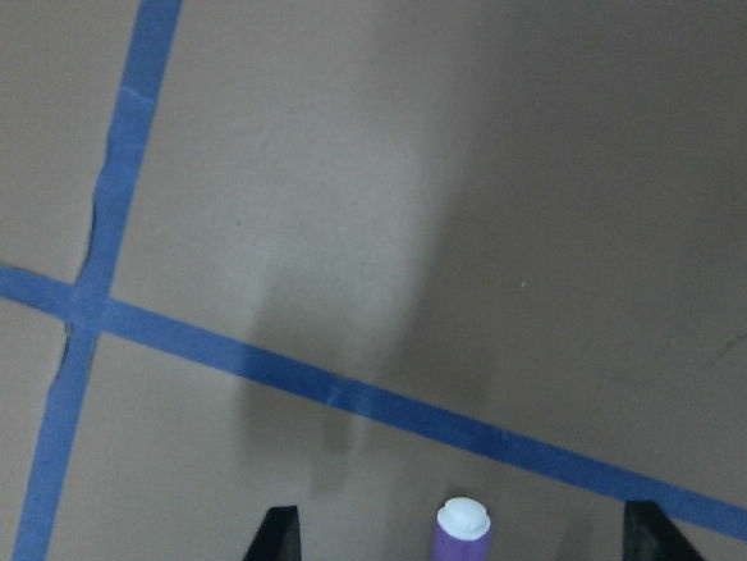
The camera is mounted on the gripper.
Q: I'm the arm. In my wrist camera, how far is the purple pen above or below where I'm pointing (cm)? Answer in a sentence.
A: The vertical component of the purple pen's offset from the gripper axis, in the wrist image, is 0.5 centimeters down.
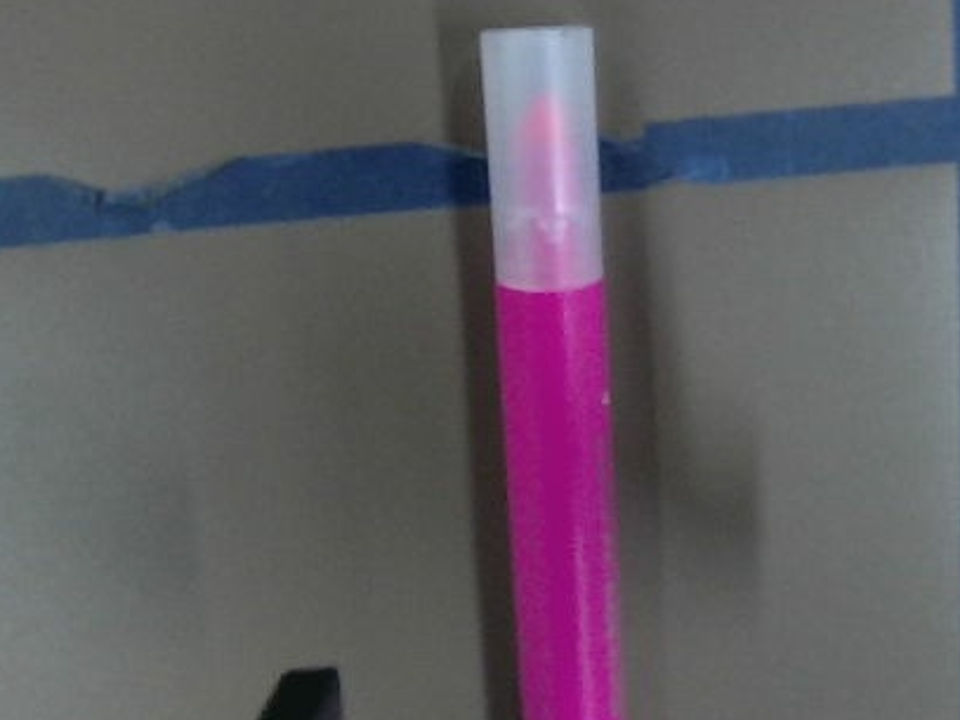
Q: I'm the arm. In my wrist camera, how far is the pink pen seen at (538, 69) above or below where I'm pointing (cm)? Answer in a sentence.
A: The vertical component of the pink pen's offset from the gripper axis, in the wrist image, is 8.8 centimeters up.
